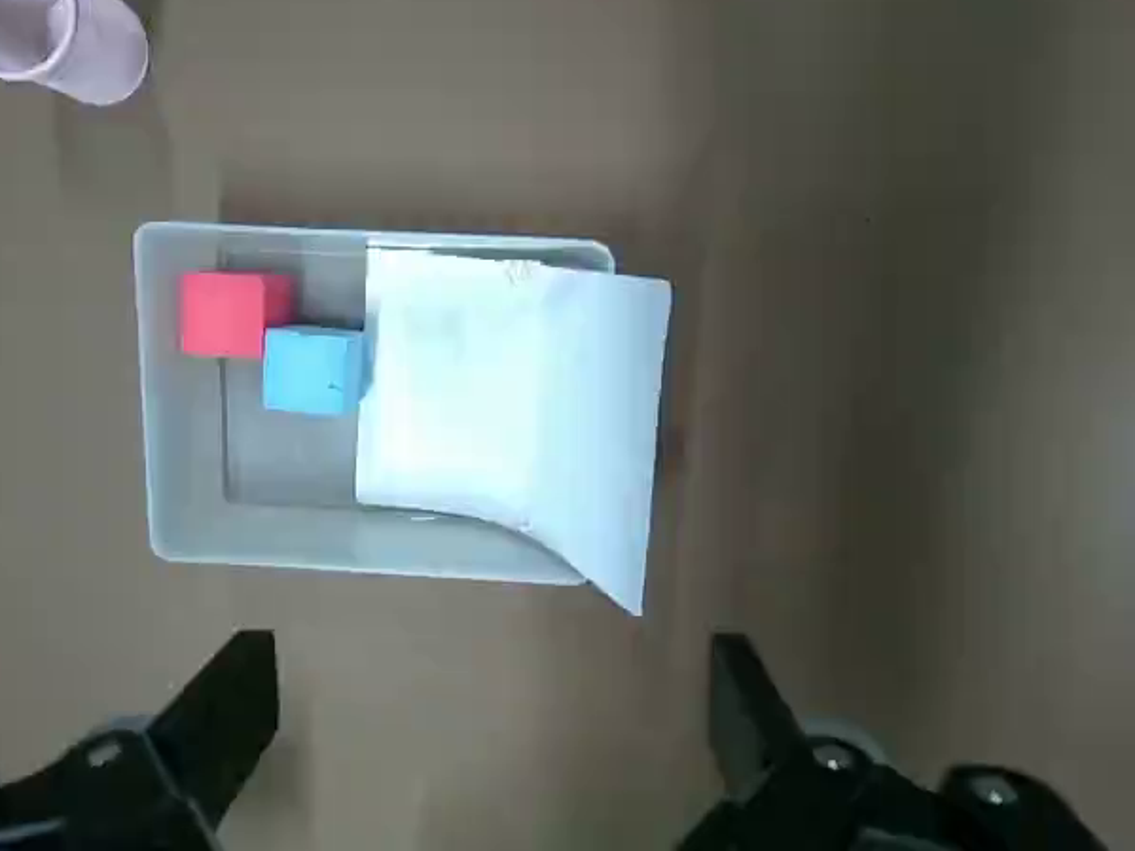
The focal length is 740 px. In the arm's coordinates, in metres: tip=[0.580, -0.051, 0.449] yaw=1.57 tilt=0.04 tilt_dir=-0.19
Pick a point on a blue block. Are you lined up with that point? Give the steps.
Blue block: at (311, 362)
Spot straight below the gripper: (538, 378)
Error right in the image ~ -0.167 m
Error up in the image ~ 0.020 m
Image right, in the arm's axes = (cos(yaw), sin(yaw)) = (cos(1.57), sin(1.57)) = (0.001, 1.000)
Image up, in the arm's axes = (-sin(yaw), cos(yaw)) = (-1.000, 0.001)
Move = error right * image right + error up * image up = -0.167 * (0.001, 1.000) + 0.020 * (-1.000, 0.001) = (-0.020, -0.167) m
Goal = tip + move = (0.580, -0.051) + (-0.020, -0.167) = (0.560, -0.218) m
Length of the move = sqrt((-0.020)**2 + (-0.167)**2) = 0.168 m
Lined up (within 0.02 m)? 0.168 >= 0.02, so no
